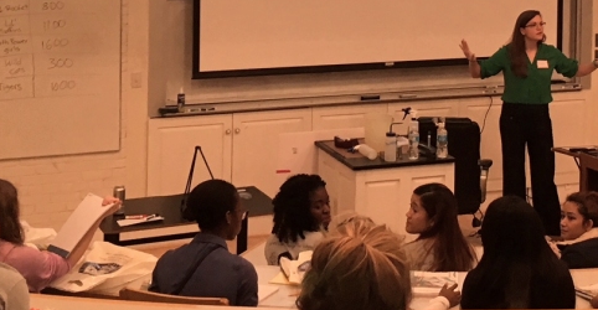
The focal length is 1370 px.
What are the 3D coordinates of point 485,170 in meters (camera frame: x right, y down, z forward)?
(1.30, 0.11, 9.45)

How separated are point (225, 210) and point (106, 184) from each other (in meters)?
4.22

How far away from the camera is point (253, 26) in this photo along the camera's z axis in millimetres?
9174

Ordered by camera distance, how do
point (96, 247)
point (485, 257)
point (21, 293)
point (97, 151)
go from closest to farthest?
point (21, 293)
point (485, 257)
point (96, 247)
point (97, 151)

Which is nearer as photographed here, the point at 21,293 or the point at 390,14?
the point at 21,293

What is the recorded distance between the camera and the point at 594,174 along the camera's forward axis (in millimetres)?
8836

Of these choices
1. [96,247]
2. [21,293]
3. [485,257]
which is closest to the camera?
[21,293]

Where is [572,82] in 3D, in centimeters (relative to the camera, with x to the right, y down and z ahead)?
(202, -53, 996)

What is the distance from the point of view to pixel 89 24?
883 cm

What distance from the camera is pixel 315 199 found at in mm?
5970

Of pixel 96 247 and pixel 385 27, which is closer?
pixel 96 247

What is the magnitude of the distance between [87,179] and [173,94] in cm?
77

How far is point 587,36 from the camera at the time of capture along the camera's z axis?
9989mm

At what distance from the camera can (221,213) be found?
4.96 meters

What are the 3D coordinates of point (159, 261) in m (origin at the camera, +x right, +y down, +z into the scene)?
(-0.51, 0.39, 5.11)

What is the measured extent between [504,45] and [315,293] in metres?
7.34

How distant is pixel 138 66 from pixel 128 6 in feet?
1.28

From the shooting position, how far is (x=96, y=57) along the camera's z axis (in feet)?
29.1

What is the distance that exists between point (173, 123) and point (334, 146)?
1.06 meters

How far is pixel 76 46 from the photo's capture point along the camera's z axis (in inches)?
347

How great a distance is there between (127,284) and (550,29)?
218 inches

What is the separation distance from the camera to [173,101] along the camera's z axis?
915 cm

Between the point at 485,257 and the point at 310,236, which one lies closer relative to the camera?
the point at 485,257
